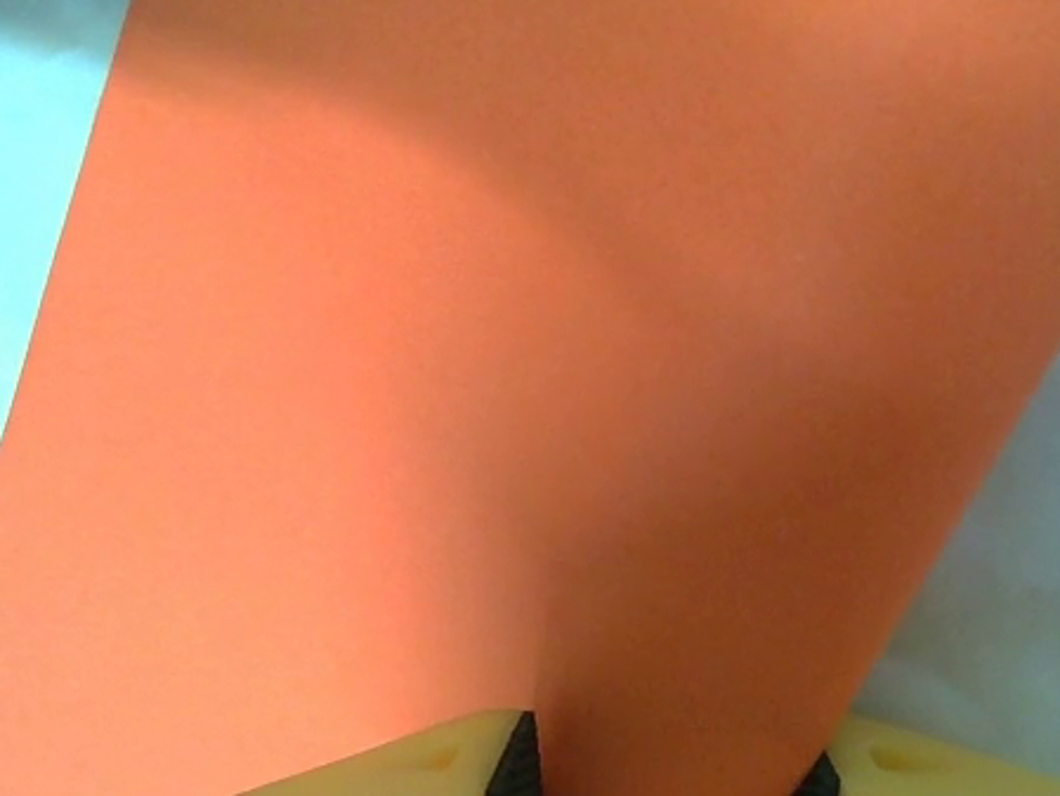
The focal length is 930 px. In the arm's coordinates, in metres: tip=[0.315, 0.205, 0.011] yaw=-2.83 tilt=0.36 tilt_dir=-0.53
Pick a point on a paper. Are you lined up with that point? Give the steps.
Paper: at (662, 301)
Going straight down, the gripper lands at: (667, 755)
Offset right in the picture ≈ 0.001 m
Offset up in the picture ≈ 0.045 m
Picture right, in the arm's axes = (cos(yaw), sin(yaw)) = (cos(-2.83), sin(-2.83)) = (-0.952, -0.307)
Picture up, in the arm's axes = (-sin(yaw), cos(yaw)) = (0.307, -0.952)
Move = offset right × picture right + offset up × picture up = 0.001 × (-0.952, -0.307) + 0.045 × (0.307, -0.952) = (0.013, -0.043) m
New position = tip + move = (0.315, 0.205) + (0.013, -0.043) = (0.328, 0.162) m
Length of the move = √(0.013² + (-0.043)²) = 0.045 m
Lined up (within 0.02 m)? 0.045 ≥ 0.02, so no
